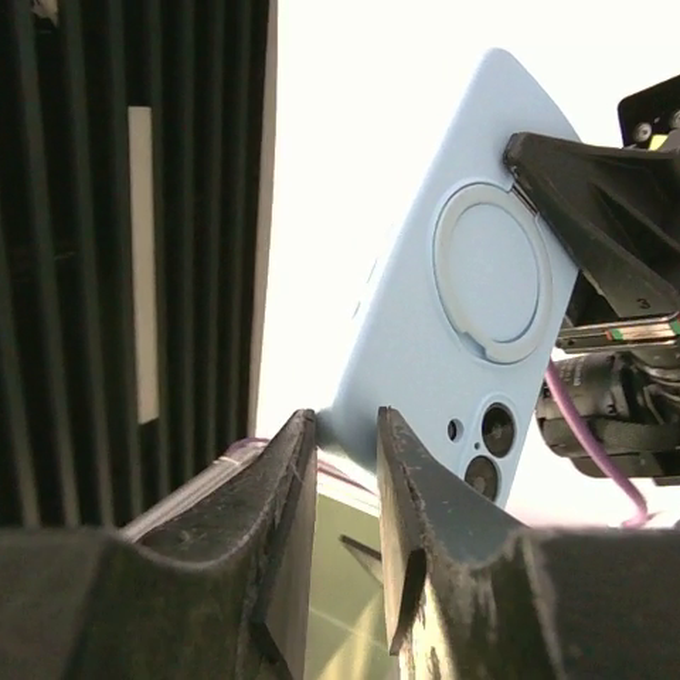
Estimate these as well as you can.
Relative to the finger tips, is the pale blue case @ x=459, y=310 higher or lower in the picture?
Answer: higher
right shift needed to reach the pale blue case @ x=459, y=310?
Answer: yes
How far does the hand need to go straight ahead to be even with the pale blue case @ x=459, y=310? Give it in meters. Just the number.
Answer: 0.039
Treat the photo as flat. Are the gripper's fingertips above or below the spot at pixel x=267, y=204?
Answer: below
